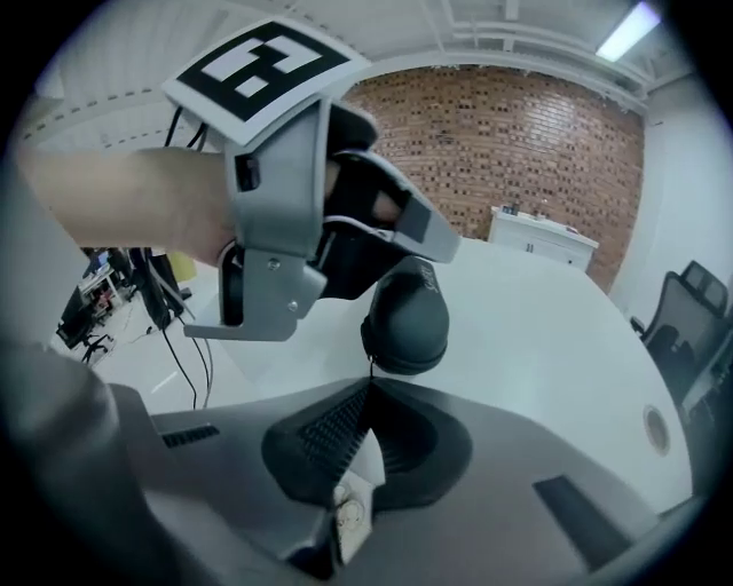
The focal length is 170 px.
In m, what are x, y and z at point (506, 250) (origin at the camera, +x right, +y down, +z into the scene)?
(0.387, -0.123, 0.411)

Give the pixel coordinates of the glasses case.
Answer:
(407, 321)

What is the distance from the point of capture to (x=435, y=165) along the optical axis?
5.302 ft

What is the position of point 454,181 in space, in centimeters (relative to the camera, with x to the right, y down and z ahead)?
(92.6, -124.2, 161.4)

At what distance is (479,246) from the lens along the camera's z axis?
0.428m

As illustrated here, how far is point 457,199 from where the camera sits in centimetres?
169.4

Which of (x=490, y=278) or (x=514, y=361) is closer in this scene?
(x=514, y=361)

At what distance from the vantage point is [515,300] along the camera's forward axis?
0.776 feet

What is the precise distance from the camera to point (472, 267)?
336 millimetres

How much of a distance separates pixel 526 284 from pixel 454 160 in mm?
1964

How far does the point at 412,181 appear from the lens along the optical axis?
183.1 centimetres

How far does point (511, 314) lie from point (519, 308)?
28mm

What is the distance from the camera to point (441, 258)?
129mm

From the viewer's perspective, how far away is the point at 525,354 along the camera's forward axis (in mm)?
155

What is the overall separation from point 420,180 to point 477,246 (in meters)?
1.831

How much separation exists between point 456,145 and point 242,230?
223.8 centimetres
